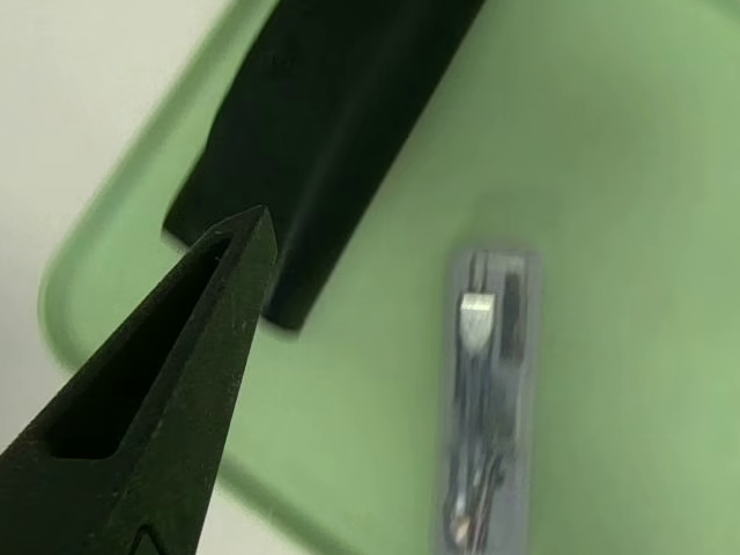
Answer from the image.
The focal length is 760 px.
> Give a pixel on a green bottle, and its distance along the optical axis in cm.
not visible
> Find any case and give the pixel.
<487, 409>
